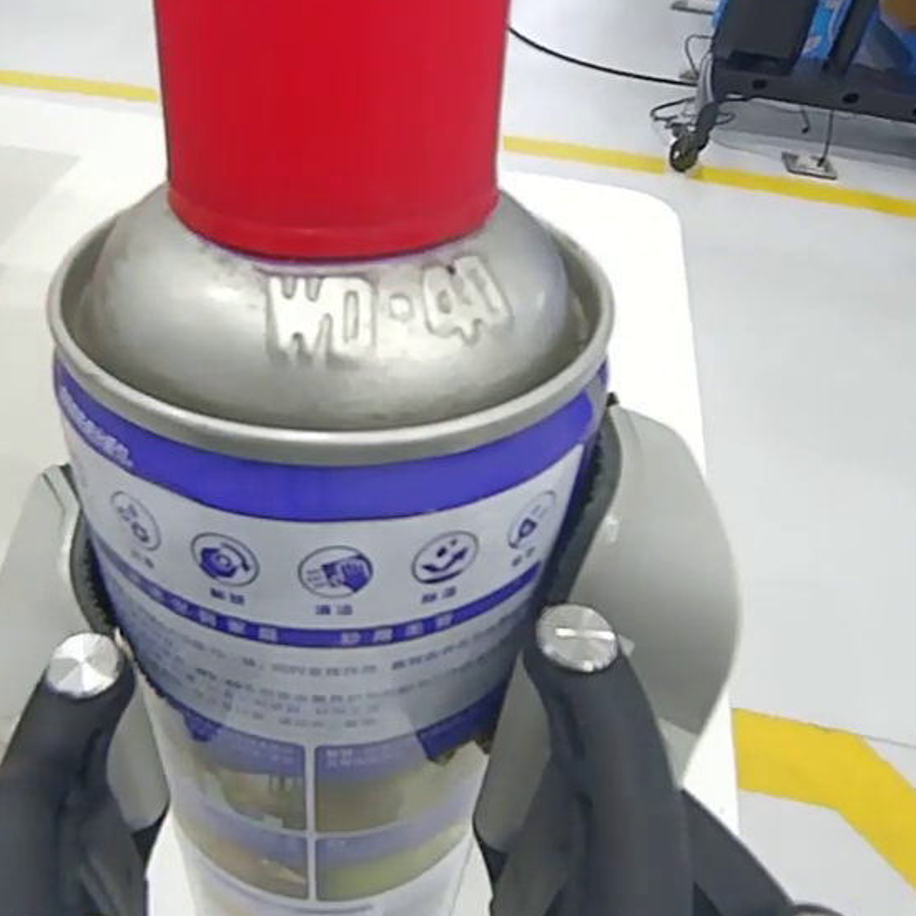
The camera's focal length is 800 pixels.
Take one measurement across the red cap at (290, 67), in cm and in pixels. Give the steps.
Physical size ~ 3.0 cm
Edges: (160, 67), (502, 67)
Size in the image = 502 - 160 = 342 px
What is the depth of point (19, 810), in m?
0.071
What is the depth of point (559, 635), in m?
0.083
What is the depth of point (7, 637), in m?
0.094
